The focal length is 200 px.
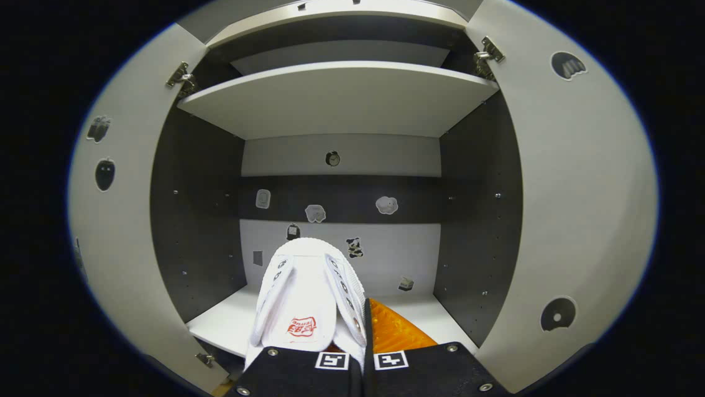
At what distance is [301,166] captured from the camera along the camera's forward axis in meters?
0.438

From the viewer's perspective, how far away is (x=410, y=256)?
42.1 centimetres

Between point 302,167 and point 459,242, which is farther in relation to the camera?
point 302,167

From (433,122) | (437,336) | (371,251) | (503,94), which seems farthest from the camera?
(371,251)

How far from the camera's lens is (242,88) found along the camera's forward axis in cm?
21.7

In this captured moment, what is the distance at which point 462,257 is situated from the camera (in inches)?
12.01

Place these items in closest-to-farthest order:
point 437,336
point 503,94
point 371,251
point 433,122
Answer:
point 503,94 → point 437,336 → point 433,122 → point 371,251

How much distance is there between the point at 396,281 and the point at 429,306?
0.107m

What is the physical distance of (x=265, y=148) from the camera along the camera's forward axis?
0.446 metres

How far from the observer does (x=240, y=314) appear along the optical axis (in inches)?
11.61

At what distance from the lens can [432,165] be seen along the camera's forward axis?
422mm

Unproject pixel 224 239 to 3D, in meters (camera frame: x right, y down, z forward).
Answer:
(-0.293, 0.102, 0.376)

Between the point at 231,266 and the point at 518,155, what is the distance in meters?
0.581

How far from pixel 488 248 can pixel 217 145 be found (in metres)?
0.548

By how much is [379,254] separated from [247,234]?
32.6cm

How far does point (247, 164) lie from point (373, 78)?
0.381 meters

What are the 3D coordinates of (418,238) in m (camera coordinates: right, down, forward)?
(0.149, 0.100, 0.421)

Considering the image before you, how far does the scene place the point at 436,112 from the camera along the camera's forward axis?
303mm

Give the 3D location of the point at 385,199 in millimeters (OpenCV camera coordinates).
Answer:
(72, 2, 426)

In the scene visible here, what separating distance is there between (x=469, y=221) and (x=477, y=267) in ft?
0.295

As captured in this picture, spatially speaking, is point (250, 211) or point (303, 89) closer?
point (303, 89)

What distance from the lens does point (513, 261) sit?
16.1cm

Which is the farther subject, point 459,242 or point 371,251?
point 371,251
